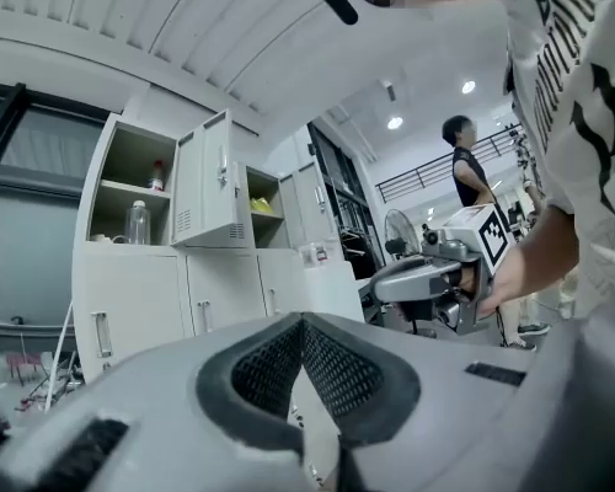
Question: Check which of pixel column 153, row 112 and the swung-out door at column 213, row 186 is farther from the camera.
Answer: pixel column 153, row 112

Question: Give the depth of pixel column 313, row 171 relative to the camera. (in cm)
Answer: about 92.8cm

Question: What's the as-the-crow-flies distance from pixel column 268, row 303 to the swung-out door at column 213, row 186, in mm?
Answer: about 502mm

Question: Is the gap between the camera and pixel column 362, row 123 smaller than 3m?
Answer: no

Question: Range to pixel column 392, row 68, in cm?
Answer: about 103.7cm

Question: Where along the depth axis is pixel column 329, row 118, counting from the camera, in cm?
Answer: about 415.9cm

